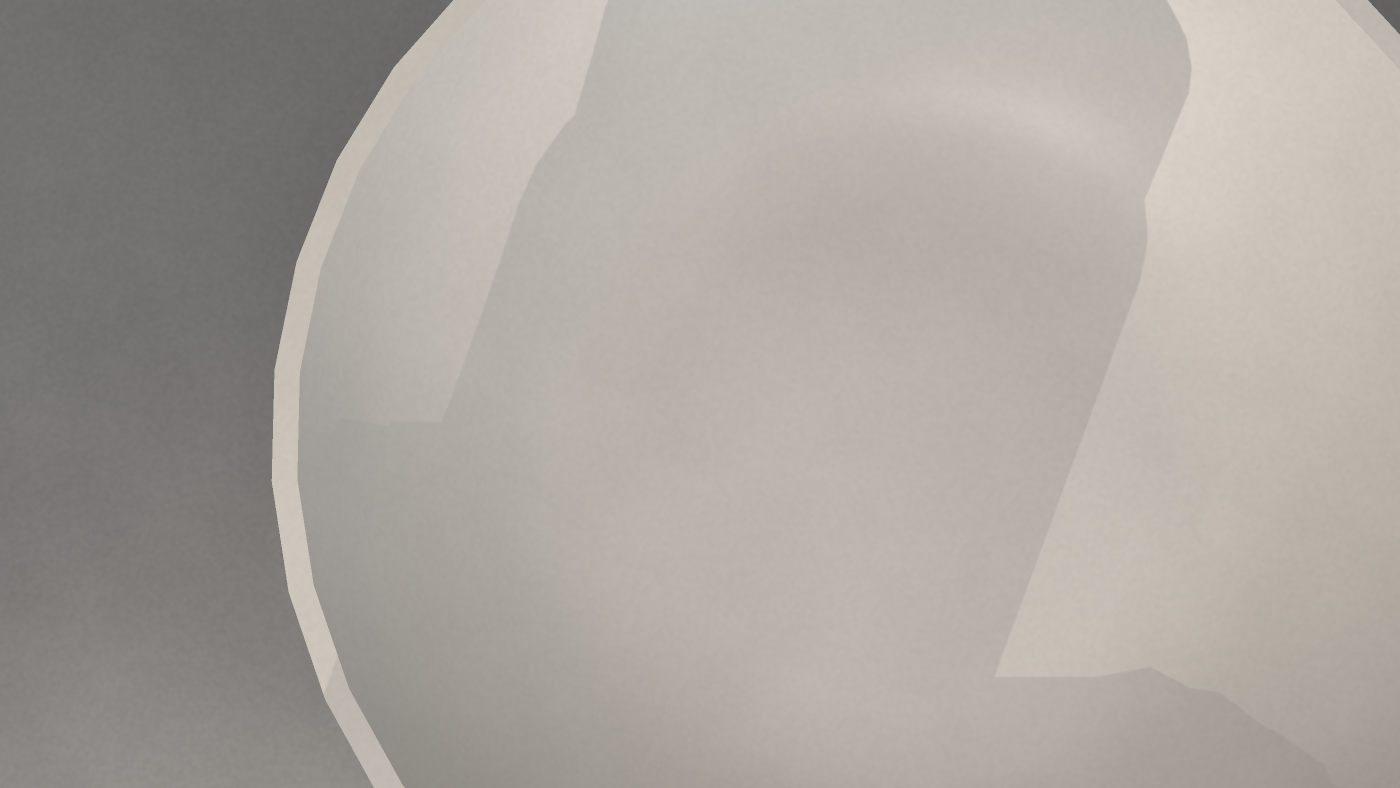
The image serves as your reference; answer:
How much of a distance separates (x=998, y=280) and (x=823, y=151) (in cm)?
2.8

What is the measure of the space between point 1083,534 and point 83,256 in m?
0.134

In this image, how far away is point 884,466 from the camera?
324mm

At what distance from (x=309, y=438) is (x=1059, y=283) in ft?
0.322

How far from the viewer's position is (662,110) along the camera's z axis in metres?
0.326

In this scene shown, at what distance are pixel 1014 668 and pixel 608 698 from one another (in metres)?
0.051

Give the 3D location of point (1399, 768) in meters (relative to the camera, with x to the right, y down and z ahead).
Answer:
(0.082, 0.044, 0.298)

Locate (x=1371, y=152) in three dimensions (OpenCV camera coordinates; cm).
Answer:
(8.2, -3.0, 31.3)

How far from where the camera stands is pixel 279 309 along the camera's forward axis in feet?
1.088

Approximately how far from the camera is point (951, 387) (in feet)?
1.069

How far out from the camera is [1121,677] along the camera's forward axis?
32.0 centimetres

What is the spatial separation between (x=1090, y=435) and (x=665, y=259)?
59 mm

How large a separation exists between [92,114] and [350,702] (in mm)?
92

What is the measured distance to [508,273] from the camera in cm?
32.2

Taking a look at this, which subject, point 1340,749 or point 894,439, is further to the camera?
point 894,439

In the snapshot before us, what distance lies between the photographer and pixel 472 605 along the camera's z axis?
12.32 inches

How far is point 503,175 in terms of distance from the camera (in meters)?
0.319

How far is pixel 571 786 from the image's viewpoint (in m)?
0.308

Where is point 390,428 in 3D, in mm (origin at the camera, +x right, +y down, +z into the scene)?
(-38, 4, 311)
